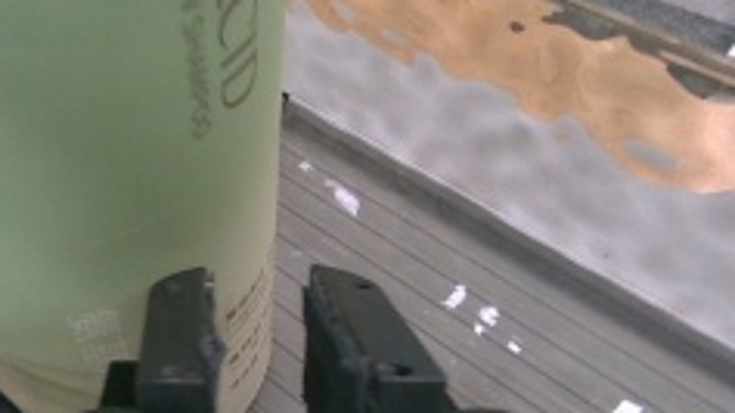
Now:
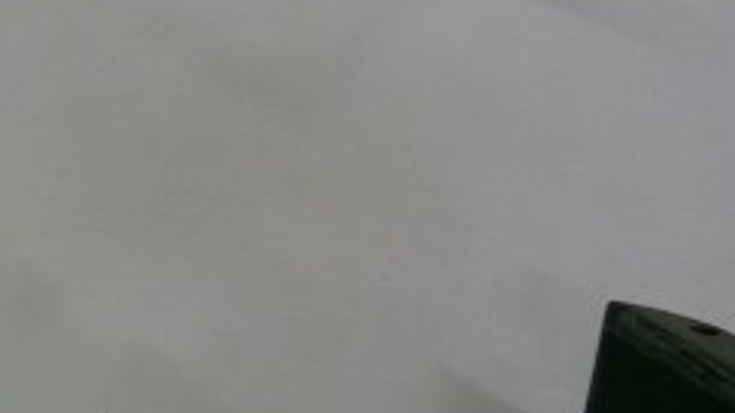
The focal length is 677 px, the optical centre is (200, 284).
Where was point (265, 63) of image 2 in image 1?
out of view
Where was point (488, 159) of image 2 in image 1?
out of view
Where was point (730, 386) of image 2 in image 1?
on the gripper
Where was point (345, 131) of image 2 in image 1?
out of view
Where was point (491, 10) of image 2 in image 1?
out of view
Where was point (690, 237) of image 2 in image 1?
out of view
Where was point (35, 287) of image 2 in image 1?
out of view
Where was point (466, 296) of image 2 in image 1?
out of view
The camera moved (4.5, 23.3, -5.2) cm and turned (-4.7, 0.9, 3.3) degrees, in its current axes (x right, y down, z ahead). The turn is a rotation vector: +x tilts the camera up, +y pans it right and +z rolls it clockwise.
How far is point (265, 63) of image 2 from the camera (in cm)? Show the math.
In image 1: out of view, so can't triangulate
Estimated depth ~ 15.2 cm
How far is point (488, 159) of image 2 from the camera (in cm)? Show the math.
In image 1: out of view, so can't triangulate
Estimated depth ~ 13.6 cm
